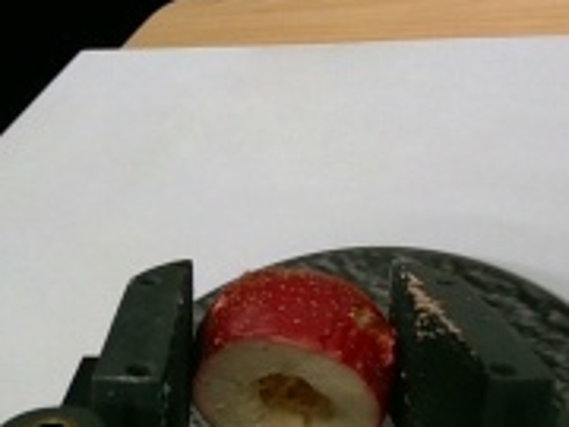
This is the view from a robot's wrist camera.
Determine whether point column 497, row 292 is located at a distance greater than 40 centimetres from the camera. no
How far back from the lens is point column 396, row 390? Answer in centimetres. 10 centimetres
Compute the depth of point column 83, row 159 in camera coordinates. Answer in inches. 17 inches
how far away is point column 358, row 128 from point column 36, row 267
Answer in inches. 8 inches
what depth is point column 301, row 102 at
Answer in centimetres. 37 centimetres
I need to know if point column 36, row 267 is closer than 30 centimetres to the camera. no
